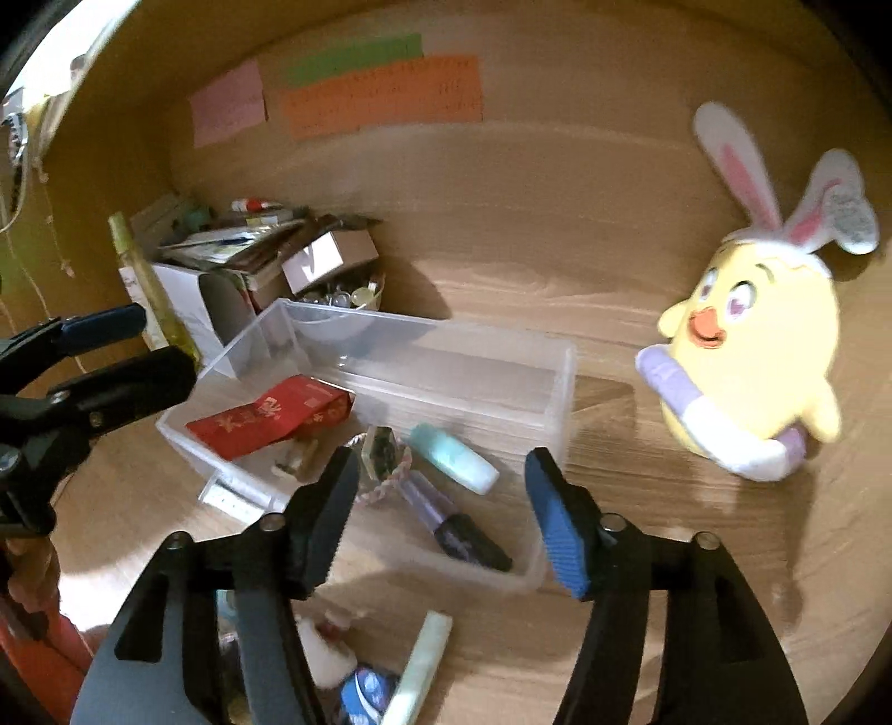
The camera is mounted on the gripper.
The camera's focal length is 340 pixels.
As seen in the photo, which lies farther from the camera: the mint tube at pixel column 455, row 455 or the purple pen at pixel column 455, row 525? The mint tube
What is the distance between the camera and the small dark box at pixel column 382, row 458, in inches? 8.4 inches
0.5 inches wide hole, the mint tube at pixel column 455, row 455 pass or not No
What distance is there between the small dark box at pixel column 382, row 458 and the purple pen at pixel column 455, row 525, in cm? 6.3 centimeters
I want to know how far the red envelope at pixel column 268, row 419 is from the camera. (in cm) 22.1 centimeters
